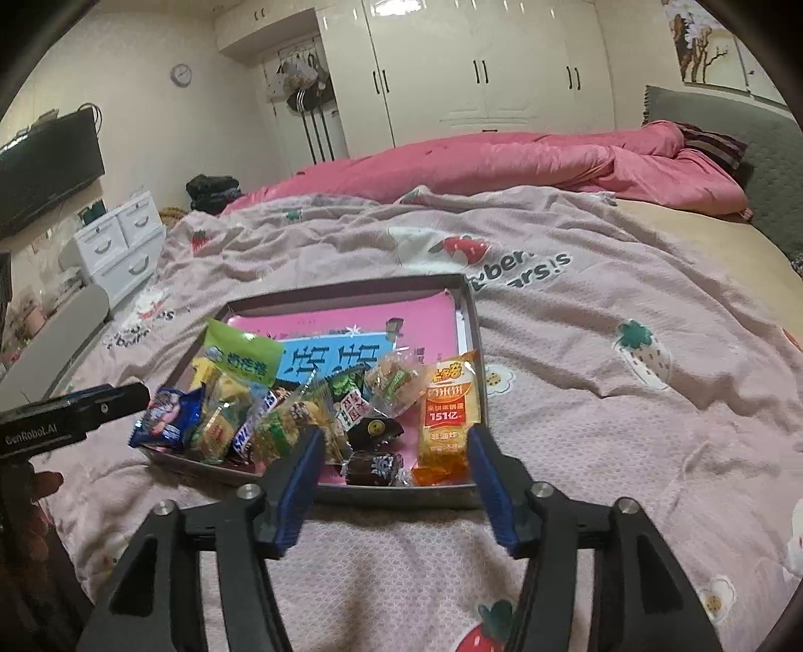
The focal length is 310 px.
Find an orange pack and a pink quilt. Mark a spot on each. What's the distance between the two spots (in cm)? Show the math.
Orange pack: at (450, 406), depth ≈ 18.8 cm
Pink quilt: at (592, 164), depth ≈ 60.6 cm
Gap in the image plane ≈ 74.5 cm
Depth gap = 60.6 - 18.8 = 41.8 cm
Distance = √(gap in the image plane² + depth gap²) = √(74.5² + 41.8²) = 85.4 cm
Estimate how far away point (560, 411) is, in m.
0.195
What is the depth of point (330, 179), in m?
0.683
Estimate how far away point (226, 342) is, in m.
0.234
